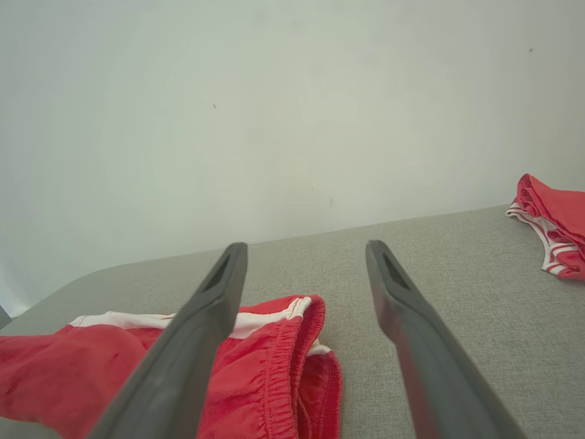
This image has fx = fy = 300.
**Question:** What's farther from the viewpoint: the point at (467, 39) or the point at (259, 229)?
**Answer:** the point at (259, 229)

**Question:** Less than 100 cm between the lens and the point at (290, 116)? Return a boolean.
**Answer:** true

**Question:** What depth does the camera see the point at (31, 164) at? I need it in centimetres.
**Answer:** approximately 81.8 cm

**Question:** What's the distance to the point at (78, 249) from the camera position? I need it in centimetres.
**Answer:** approximately 88.2 cm

